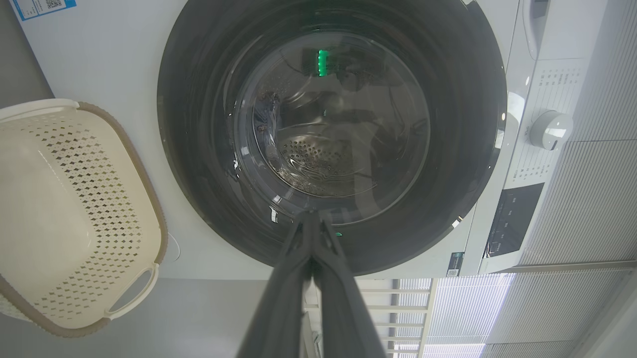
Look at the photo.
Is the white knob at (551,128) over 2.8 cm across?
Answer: Yes.
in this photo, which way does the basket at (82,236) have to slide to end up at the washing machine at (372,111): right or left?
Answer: right
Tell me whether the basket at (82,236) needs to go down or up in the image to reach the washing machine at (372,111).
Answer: up
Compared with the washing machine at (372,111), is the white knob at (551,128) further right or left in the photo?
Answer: right
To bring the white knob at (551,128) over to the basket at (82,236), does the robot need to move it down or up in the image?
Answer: down
